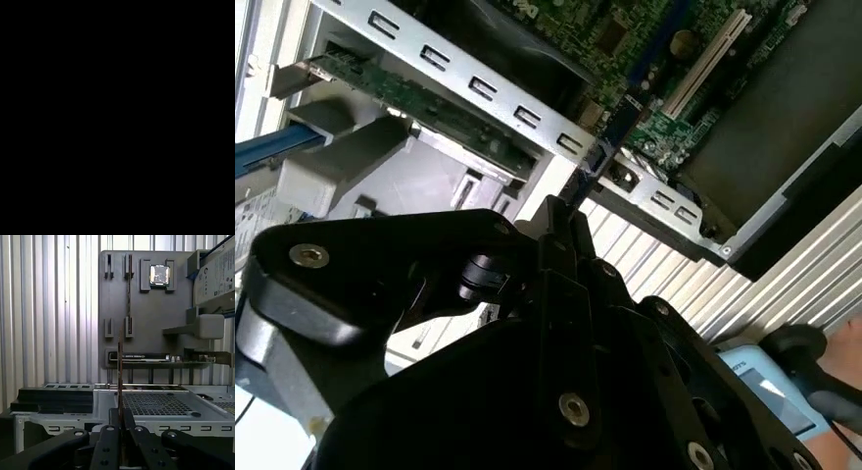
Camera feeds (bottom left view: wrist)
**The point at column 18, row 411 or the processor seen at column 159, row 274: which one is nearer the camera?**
The point at column 18, row 411.

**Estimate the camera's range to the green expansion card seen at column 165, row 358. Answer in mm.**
Around 291 mm.

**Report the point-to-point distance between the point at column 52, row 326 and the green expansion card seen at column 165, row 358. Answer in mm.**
Around 206 mm.

